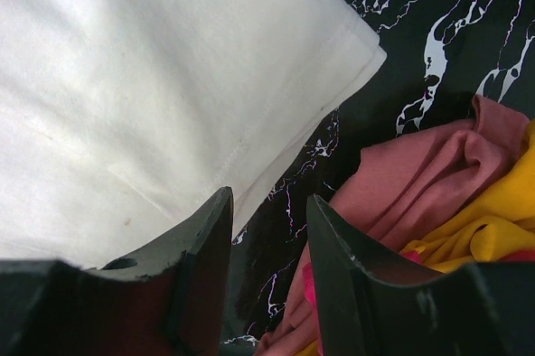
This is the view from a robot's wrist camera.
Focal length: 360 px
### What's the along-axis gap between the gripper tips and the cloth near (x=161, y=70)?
Roughly 2.0 in.

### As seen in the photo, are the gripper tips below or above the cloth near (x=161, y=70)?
Below.

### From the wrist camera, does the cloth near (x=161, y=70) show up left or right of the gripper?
Left.

